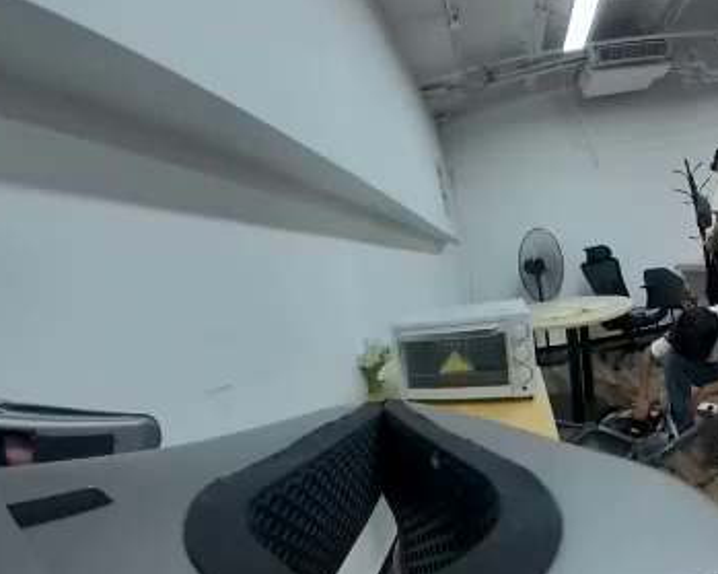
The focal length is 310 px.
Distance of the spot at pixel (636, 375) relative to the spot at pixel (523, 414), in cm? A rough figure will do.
Approximately 232 cm.
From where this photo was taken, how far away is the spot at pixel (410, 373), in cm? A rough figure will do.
It's roughly 99 cm from the lens.
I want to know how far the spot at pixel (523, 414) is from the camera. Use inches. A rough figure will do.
The depth is 30 in.
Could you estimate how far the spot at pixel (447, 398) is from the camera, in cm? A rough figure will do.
That's 93 cm.
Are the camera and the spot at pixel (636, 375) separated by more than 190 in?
No
